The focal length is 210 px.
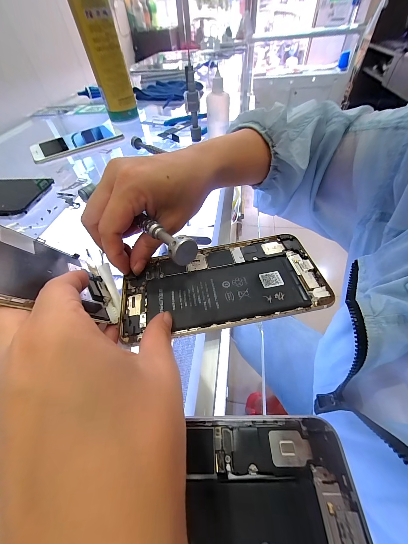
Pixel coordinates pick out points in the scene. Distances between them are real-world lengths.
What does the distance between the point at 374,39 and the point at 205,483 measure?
116.75 inches

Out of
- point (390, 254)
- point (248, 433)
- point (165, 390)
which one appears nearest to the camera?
point (165, 390)

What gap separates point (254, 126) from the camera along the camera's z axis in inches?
8.89

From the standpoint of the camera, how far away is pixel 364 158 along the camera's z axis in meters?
0.222

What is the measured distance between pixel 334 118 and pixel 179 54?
151.2 centimetres

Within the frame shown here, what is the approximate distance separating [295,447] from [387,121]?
29.5cm

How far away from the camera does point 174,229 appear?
17.2 centimetres

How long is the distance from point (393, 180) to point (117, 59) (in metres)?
0.495

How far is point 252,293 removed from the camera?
15.9 centimetres

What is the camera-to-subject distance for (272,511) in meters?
0.090

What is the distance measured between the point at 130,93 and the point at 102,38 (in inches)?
3.22

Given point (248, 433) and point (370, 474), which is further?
point (370, 474)

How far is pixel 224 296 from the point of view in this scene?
0.159 meters

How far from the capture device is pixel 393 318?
159mm

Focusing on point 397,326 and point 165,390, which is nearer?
point 165,390

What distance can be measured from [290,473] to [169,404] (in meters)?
0.073

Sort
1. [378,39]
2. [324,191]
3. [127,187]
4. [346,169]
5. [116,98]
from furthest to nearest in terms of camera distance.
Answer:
[378,39] → [116,98] → [324,191] → [346,169] → [127,187]

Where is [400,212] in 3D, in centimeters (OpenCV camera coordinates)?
(19.3, -5.8, 20.4)

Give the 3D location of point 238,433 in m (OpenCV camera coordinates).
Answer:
(0.018, 0.085, 0.108)

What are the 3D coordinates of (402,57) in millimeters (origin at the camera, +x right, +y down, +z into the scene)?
(1362, -1466, 1416)

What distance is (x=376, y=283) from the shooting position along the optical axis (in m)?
0.194

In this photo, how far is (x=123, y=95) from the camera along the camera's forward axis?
0.417m

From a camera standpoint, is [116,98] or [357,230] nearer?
[357,230]
